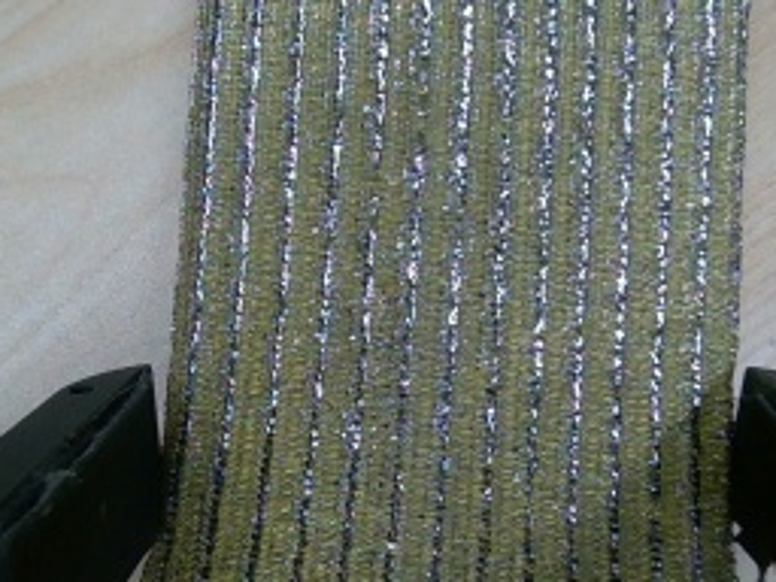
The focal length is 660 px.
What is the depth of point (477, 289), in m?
0.090
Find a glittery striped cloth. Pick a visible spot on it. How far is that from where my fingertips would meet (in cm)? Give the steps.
Where the fingertips would meet: pixel (444, 407), depth ~ 11.4 cm
Glittery striped cloth: pixel (444, 553), depth ~ 8.5 cm
Forward = object depth - fingertip depth = 8.5 - 11.4 = -2.9 cm
Right of the fingertips ~ -0.2 cm
Down from the fingertips ~ 1.7 cm
Total distance = sqrt(forward**2 + right**2 + down**2) = sqrt((-2.9)**2 + (-0.2)**2 + 1.7**2) = 3.4 cm
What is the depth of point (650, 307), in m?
0.089
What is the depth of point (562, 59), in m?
0.096
